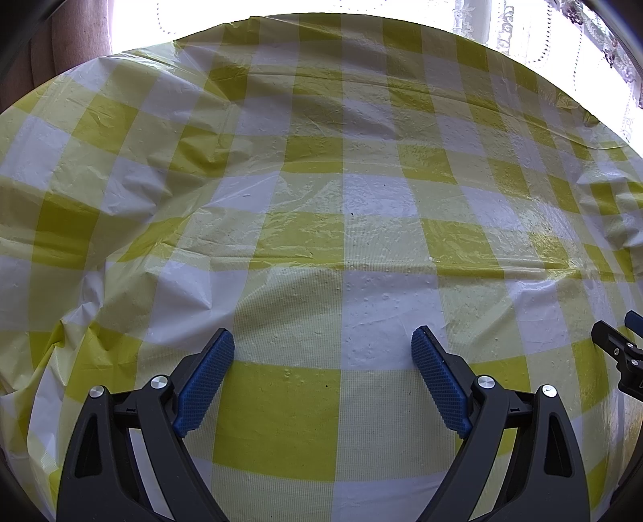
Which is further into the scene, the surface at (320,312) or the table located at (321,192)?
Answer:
The table located at (321,192)
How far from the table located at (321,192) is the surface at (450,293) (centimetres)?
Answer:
12.3 cm
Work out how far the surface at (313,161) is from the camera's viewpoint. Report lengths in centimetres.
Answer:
22.3 cm
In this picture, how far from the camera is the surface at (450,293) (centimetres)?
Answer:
13.6 cm
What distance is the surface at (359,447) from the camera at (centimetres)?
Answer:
8.9 cm
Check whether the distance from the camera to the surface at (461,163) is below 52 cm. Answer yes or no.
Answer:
Yes
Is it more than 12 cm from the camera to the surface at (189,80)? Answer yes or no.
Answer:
Yes
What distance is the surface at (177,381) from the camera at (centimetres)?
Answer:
6.9 cm
